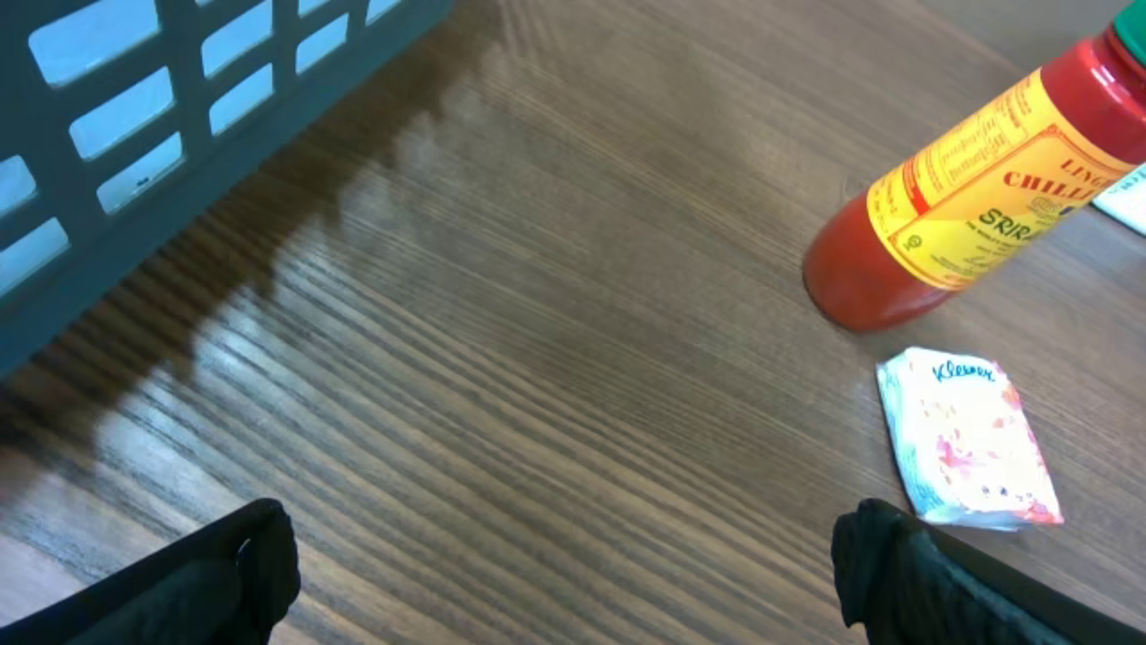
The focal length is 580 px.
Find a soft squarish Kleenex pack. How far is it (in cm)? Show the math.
Location: (967, 441)
Edges: (932, 349), (992, 530)
Size in pixels = √((992 − 932)² + (530 − 349)²) = 191 px
Actual size ≈ 7.8 cm
Depth = focal length × actual size / size in pixels = 580 × 7.8 / 191 = 23.7 cm
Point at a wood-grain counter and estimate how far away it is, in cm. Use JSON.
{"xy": [539, 323], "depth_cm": 22.9}
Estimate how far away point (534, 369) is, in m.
0.219
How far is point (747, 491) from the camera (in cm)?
22.5
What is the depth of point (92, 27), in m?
0.225
